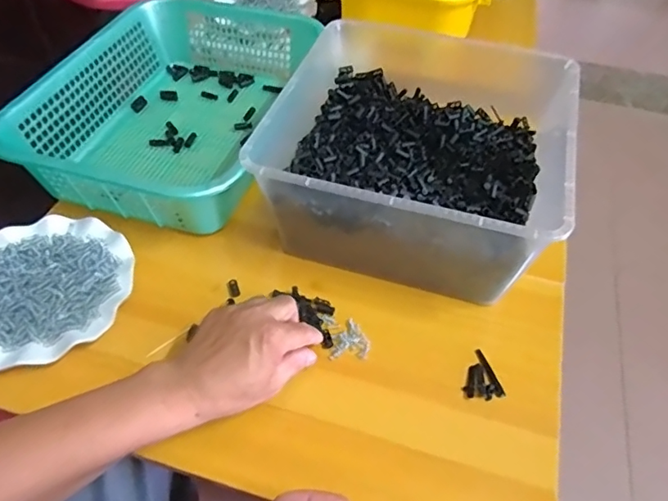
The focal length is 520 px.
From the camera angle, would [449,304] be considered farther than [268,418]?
Yes

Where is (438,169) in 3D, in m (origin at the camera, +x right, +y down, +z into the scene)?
(0.127, -0.099, 0.635)

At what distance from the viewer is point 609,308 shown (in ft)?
3.59

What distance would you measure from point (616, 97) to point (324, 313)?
5.206 feet

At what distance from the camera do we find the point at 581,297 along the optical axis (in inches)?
43.05

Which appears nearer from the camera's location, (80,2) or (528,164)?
(528,164)

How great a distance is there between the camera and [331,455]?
1.494 ft

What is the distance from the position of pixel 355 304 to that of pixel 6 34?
2.412 ft

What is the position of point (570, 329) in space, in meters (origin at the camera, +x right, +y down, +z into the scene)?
(0.474, 0.158, 1.048)

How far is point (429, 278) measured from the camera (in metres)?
0.54

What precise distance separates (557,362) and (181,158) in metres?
0.51

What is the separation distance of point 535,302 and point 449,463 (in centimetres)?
20.4

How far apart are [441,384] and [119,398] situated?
279 mm

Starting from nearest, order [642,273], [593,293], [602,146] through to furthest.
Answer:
[593,293]
[642,273]
[602,146]

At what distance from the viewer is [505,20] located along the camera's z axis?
1.08 metres

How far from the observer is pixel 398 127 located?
66.2 centimetres

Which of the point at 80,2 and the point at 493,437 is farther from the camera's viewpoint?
the point at 80,2

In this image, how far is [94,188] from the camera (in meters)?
0.62

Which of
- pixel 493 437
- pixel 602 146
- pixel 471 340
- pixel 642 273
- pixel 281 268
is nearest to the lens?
pixel 493 437

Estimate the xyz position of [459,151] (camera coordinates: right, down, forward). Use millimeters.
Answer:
(153, -121, 637)

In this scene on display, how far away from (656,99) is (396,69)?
1239mm

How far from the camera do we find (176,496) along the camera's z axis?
0.57 m

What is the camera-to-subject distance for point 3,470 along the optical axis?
13.56 inches
